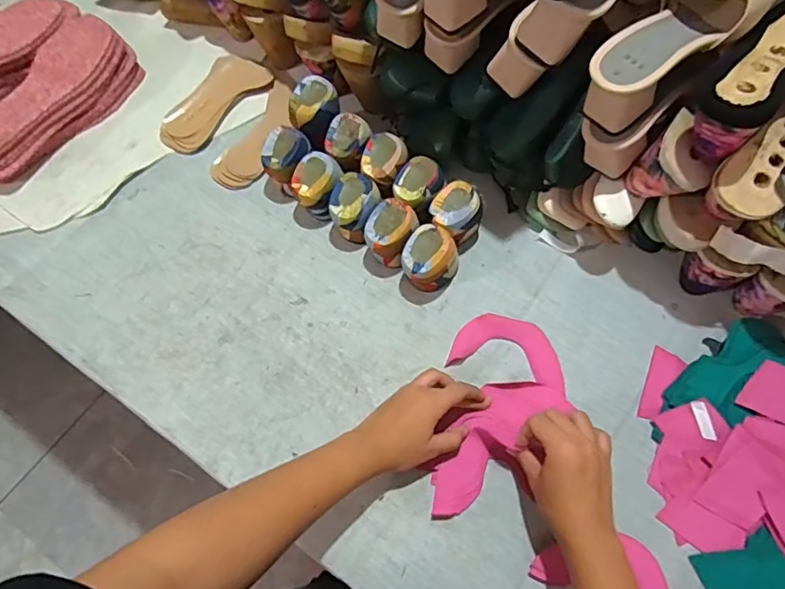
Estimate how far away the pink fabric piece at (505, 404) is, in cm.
54.6
